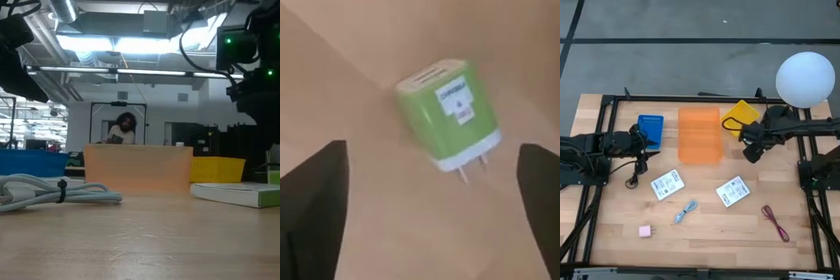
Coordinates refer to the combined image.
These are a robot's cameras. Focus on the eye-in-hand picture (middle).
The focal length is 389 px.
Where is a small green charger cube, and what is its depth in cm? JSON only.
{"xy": [450, 116], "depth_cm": 16.1}
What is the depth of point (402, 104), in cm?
17.7
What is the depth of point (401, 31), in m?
0.179
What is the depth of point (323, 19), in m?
0.169
